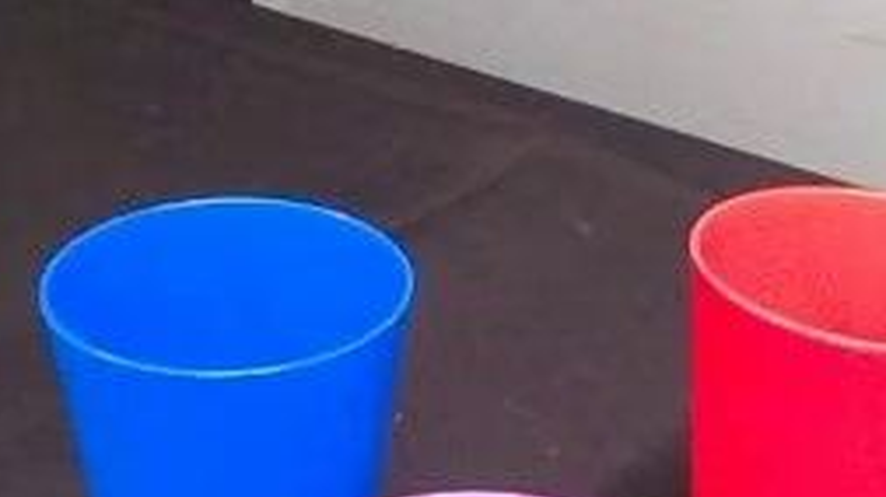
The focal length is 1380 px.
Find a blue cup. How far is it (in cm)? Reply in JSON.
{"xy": [225, 330], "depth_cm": 27.4}
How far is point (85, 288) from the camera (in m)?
0.250
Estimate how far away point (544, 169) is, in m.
0.479
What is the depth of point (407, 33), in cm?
95.8
